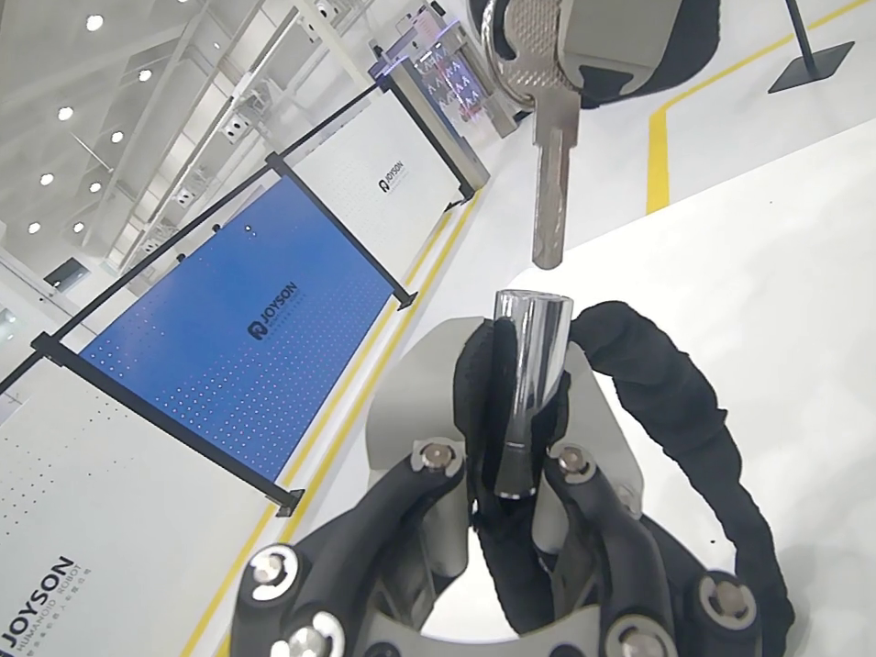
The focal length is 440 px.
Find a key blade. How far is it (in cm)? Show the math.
Location: (550, 186)
Endpoints: (553, 268), (557, 87)
Apparent span = √((557 - 553)² + (268 - 87)²) = 181 px
Actual span ≈ 3.8 cm
Distance = focal length × actual span / apparent span = 440 × 3.8 / 181 = 9.2 cm
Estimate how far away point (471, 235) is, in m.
3.215
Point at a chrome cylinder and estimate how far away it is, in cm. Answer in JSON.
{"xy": [531, 380], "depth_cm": 10.7}
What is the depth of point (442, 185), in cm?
371.4
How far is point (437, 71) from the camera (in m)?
4.272
